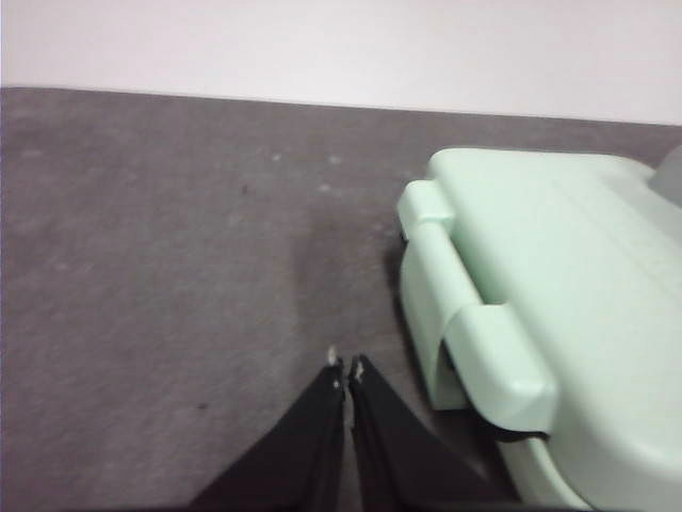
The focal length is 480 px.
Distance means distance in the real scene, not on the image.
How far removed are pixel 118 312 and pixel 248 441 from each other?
125 millimetres

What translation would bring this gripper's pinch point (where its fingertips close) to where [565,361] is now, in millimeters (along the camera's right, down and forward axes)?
(78, 9, 55)

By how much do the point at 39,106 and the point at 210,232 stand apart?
36.4cm

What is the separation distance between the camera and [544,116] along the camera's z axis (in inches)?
28.71

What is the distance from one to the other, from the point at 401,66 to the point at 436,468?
673 mm

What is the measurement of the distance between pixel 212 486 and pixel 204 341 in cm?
22.2

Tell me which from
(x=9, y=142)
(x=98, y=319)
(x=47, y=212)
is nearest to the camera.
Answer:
(x=98, y=319)

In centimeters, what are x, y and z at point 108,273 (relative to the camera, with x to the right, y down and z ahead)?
(-16.2, 1.1, 32.7)

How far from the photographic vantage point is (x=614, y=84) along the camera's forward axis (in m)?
0.727

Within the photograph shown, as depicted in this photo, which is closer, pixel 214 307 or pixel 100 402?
pixel 100 402

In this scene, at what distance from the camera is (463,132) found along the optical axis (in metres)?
0.635

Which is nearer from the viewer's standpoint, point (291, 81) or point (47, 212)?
point (47, 212)

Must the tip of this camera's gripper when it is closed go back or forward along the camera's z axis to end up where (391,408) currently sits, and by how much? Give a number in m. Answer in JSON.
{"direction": "back", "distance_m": 0.031}

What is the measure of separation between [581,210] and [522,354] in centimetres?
12.7

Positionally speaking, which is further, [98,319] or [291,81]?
[291,81]

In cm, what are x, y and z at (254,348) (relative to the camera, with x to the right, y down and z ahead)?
(-5.5, 5.4, 28.4)

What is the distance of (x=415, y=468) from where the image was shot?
0.242 feet

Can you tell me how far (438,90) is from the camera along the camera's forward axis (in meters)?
0.701

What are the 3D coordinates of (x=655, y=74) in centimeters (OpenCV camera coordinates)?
(45.8, -27.3, 72.5)

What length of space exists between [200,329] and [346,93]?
0.487m

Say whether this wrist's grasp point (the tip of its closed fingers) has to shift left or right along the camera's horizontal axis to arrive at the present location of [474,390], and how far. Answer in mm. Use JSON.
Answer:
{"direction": "right", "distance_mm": 48}

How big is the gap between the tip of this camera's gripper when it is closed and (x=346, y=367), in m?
0.158

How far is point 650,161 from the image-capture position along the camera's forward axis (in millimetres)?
603

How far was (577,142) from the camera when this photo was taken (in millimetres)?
639

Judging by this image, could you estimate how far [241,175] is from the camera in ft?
1.550

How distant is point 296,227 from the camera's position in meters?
0.401

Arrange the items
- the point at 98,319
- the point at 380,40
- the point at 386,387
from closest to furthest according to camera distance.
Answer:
the point at 386,387 < the point at 98,319 < the point at 380,40
